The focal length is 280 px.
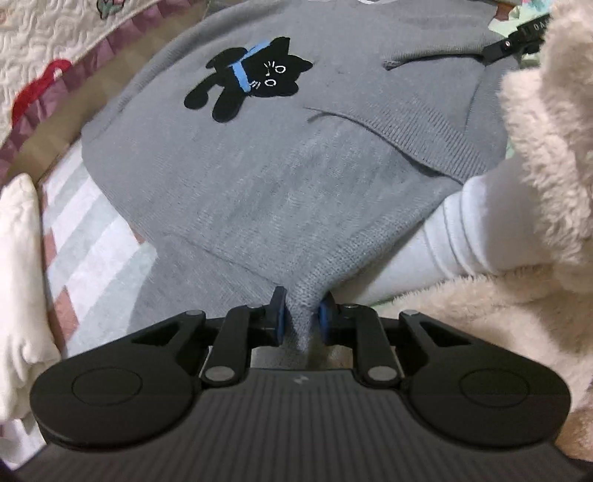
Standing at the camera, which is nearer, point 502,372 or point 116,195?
point 502,372

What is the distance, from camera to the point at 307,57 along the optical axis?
32.0 centimetres

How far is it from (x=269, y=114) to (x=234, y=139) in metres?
0.046

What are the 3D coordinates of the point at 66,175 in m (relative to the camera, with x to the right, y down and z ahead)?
(-0.433, -0.102, 0.366)

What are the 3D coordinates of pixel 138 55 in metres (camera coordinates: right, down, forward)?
(-0.345, -0.376, 0.424)

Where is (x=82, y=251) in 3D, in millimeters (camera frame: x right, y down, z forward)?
(-286, 26, 279)

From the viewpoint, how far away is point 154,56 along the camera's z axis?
45.2 centimetres

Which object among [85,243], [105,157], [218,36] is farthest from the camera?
[218,36]

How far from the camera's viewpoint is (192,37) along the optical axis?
41.4 cm

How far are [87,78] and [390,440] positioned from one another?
660 millimetres

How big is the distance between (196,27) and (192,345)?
591 mm

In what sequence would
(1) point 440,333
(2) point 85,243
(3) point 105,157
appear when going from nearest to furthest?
(1) point 440,333, (2) point 85,243, (3) point 105,157

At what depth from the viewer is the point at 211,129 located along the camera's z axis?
0.291 metres

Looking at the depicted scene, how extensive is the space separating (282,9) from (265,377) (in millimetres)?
620

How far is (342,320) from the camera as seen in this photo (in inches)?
3.81

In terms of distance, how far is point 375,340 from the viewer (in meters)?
0.076

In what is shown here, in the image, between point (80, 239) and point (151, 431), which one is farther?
point (80, 239)

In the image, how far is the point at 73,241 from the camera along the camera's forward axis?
0.291 metres

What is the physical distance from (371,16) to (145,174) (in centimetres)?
44.4

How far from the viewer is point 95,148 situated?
0.364 metres

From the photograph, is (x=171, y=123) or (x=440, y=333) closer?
(x=440, y=333)

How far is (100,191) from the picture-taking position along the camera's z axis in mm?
317
